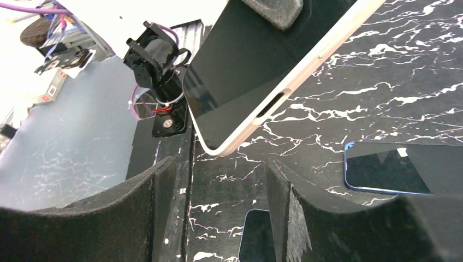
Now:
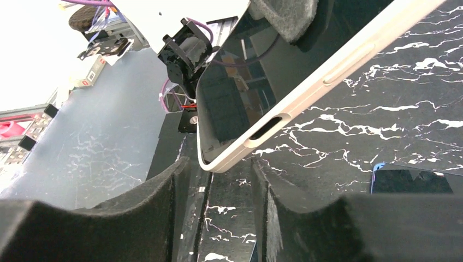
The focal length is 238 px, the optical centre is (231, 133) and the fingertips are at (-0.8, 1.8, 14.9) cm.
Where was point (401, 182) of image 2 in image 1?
[370, 157]
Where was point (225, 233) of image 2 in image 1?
[211, 230]
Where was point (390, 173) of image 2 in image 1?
[360, 151]
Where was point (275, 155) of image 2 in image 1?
[252, 147]
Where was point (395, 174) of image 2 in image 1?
[365, 151]
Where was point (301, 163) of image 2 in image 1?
[277, 152]
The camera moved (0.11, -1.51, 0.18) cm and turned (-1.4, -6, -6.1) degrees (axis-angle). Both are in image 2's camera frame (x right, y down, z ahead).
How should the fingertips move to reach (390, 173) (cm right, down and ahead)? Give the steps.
In image 1: (360, 151)
Lens distortion: small, but there's too little parallax to triangulate reliably
Estimated depth ≈ 30.3 cm
Right of the camera ≈ 20.4 cm
Down from the camera ≈ 5.2 cm
Offset = (right, down, depth) − fingertips = (20.4, 5.2, 30.3) − (-0.8, 1.8, 14.9) = (21.2, 3.4, 15.4) cm
If I closed now, would that point be between the fingertips? no
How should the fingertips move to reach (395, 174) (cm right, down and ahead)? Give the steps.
In image 1: (365, 151)
Lens distortion: small, but there's too little parallax to triangulate reliably
Estimated depth ≈ 30.0 cm
Right of the camera ≈ 20.9 cm
Down from the camera ≈ 5.3 cm
Offset = (right, down, depth) − fingertips = (20.9, 5.3, 30.0) − (-0.8, 1.8, 14.9) = (21.7, 3.5, 15.1) cm
If I closed now, would that point be between the fingertips? no
